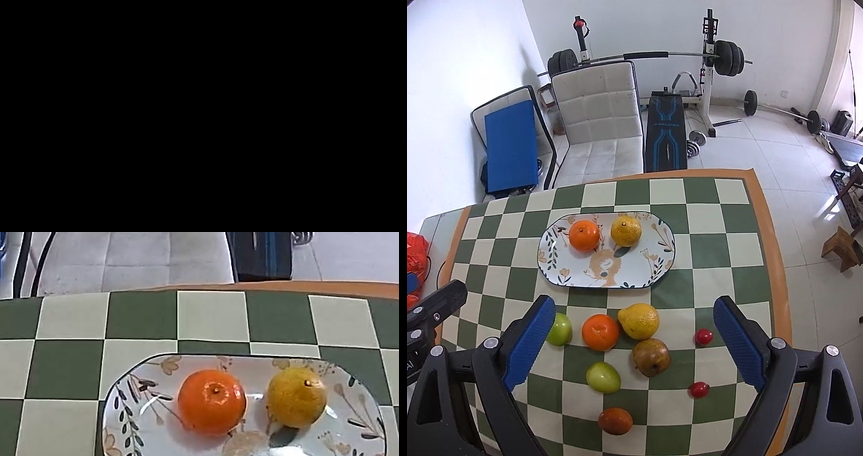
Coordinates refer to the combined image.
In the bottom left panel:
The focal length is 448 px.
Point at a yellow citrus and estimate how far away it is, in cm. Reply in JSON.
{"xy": [296, 398], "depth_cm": 39.0}
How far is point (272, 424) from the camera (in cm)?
43.2
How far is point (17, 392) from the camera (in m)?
0.454
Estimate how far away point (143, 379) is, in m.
0.439
